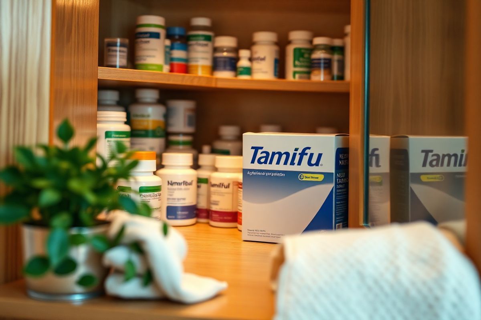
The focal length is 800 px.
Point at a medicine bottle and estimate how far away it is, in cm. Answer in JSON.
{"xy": [147, 121], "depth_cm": 125.0}
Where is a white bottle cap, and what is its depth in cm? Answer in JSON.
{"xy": [177, 159], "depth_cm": 115.9}
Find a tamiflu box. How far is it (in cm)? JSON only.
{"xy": [294, 184], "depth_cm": 105.0}
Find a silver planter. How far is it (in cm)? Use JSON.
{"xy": [68, 281], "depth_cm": 80.3}
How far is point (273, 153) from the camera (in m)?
1.054
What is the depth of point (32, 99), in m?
0.884
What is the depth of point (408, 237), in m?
0.786
